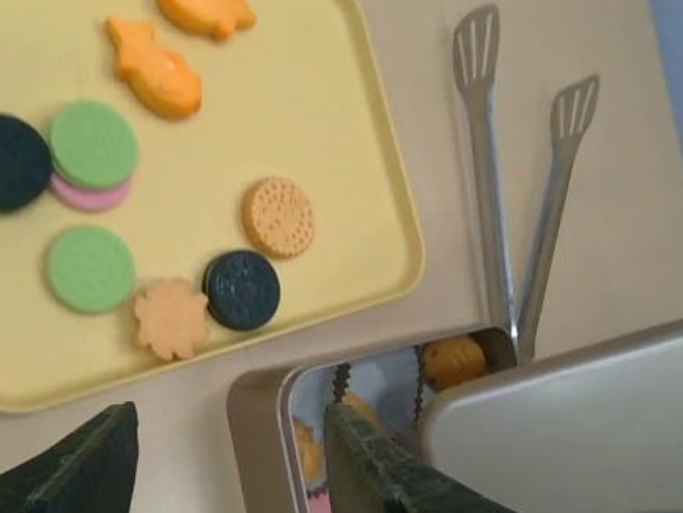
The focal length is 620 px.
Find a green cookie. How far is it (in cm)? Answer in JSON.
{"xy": [90, 266], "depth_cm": 30.3}
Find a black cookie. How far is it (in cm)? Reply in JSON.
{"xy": [0, 166], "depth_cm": 27.8}
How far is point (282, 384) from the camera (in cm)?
30.5
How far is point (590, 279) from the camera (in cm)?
54.7
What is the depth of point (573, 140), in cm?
54.0
